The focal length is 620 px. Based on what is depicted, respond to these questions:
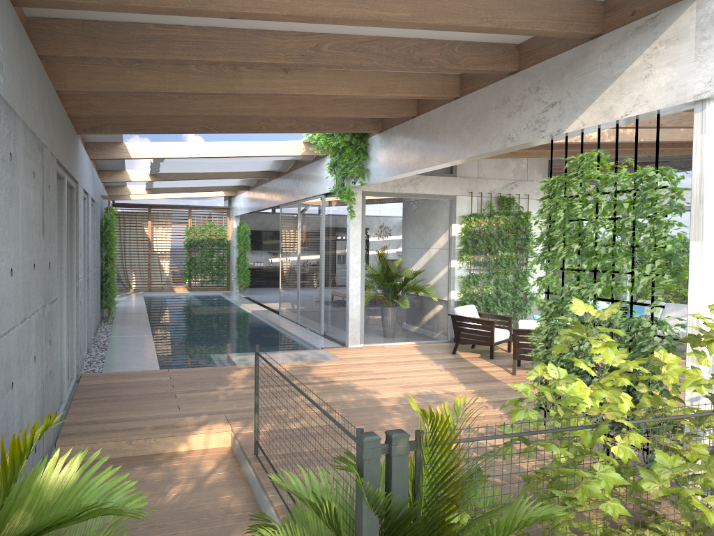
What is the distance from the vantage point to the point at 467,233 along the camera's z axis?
11088 mm

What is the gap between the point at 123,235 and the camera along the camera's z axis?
2232 cm

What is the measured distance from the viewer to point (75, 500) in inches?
89.6

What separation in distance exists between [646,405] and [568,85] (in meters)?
2.94

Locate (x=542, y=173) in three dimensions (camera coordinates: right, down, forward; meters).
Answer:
(3.53, -1.80, 11.76)

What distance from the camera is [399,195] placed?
1075 cm

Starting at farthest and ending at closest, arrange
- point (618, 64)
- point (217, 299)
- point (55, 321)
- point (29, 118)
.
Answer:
point (217, 299) → point (55, 321) → point (618, 64) → point (29, 118)

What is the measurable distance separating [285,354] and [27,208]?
6200 millimetres

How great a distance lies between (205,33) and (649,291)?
3.94m

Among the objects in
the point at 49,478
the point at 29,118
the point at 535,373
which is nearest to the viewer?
the point at 49,478

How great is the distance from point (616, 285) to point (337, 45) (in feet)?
10.0

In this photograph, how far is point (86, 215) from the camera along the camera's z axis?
378 inches

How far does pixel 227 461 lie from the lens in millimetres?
5422

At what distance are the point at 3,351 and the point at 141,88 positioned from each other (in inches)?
133

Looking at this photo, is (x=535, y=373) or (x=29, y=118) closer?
(x=535, y=373)

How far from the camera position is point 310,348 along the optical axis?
10855 mm

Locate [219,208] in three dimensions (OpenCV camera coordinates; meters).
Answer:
(-5.12, -2.22, 22.97)

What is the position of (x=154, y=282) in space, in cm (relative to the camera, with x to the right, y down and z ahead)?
(-747, 53, 2280)

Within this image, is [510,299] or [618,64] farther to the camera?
[510,299]

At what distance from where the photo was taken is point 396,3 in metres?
4.26

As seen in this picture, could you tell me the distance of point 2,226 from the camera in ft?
10.4

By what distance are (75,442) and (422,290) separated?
6788 millimetres

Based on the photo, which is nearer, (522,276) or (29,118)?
(29,118)
